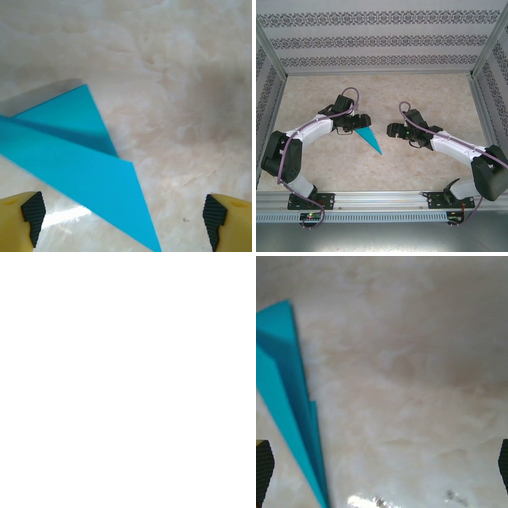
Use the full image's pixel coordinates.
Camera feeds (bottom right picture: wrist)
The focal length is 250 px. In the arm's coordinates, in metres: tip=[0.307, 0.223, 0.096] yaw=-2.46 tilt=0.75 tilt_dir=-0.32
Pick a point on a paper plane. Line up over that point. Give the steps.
Paper plane: pixel (276, 374)
Going straight down, the gripper lands at: (443, 428)
Offset right in the image ~ -0.144 m
Offset up in the image ~ 0.042 m
Image right, in the arm's axes = (cos(yaw), sin(yaw)) = (cos(-2.46), sin(-2.46)) = (-0.777, -0.630)
Image up, in the arm's axes = (-sin(yaw), cos(yaw)) = (0.630, -0.777)
Move = offset right * image right + offset up * image up = -0.144 * (-0.777, -0.630) + 0.042 * (0.630, -0.777) = (0.138, 0.058) m
Target = tip + move = (0.307, 0.223) + (0.138, 0.058) = (0.445, 0.281) m
Length of the move = sqrt(0.138**2 + 0.058**2) = 0.150 m
Lined up before moving (within 0.02 m)? 0.150 >= 0.02, so no
